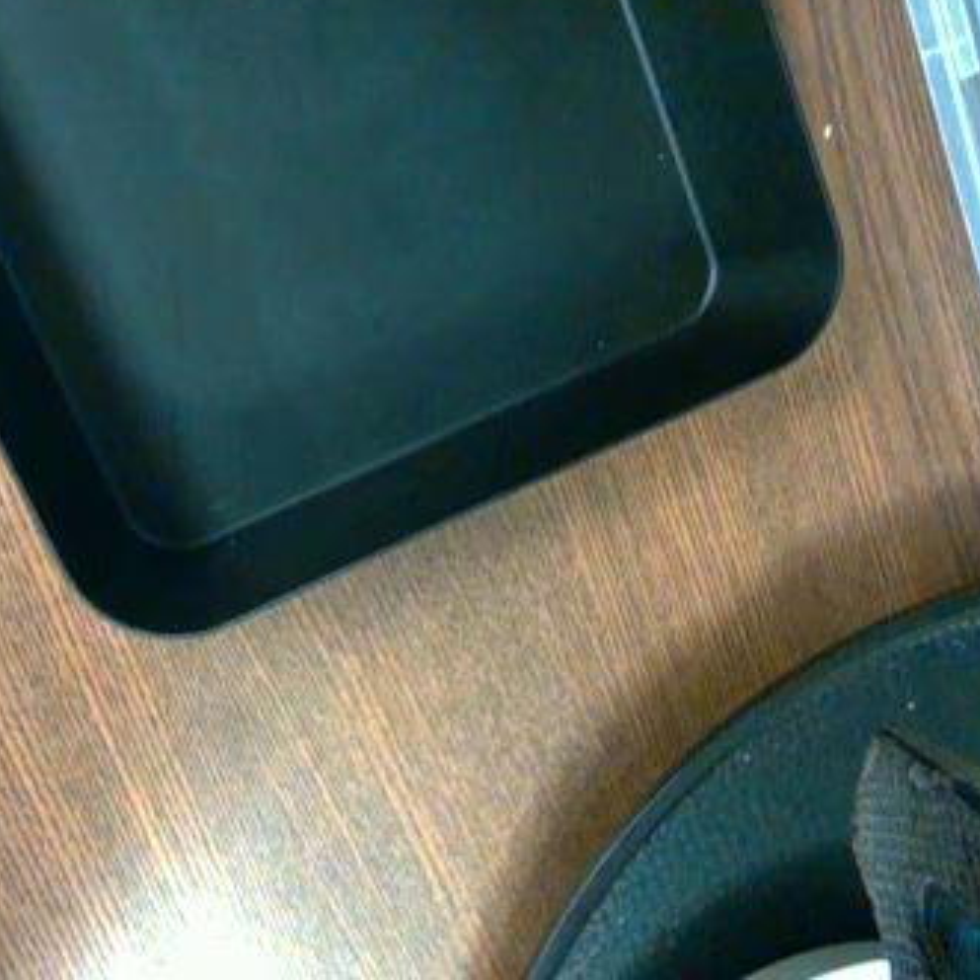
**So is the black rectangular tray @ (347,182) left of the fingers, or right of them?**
left

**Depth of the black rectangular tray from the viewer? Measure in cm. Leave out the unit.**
23.8

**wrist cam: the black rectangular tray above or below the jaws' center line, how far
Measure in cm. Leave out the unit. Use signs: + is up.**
2.7

